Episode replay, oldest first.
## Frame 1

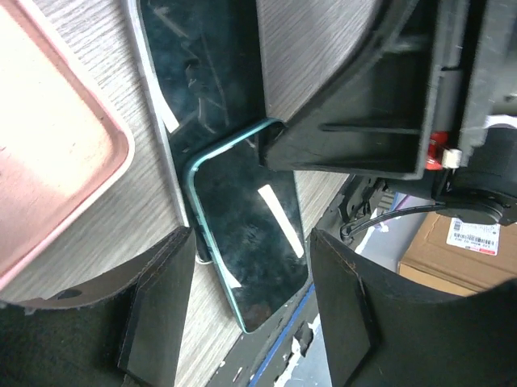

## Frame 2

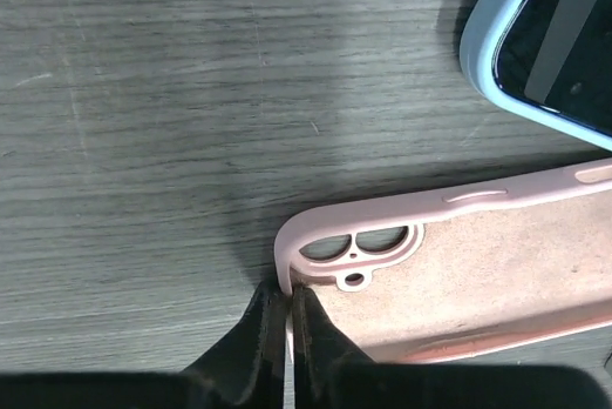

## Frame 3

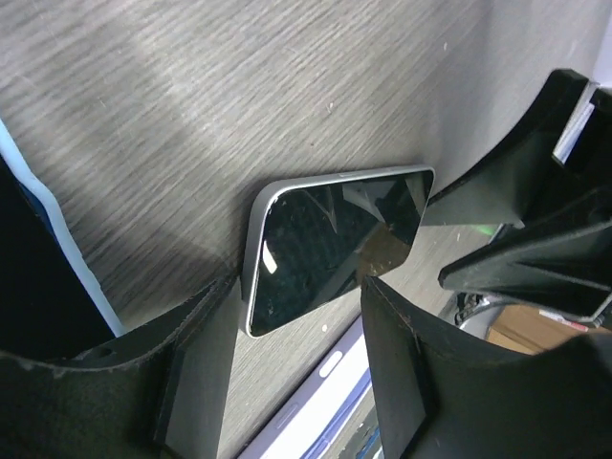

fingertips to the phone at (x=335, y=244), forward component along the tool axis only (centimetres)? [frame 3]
2.9 centimeters
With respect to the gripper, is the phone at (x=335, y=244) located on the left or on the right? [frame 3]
right
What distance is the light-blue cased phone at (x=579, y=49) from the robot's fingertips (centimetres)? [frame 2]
10.1 centimeters
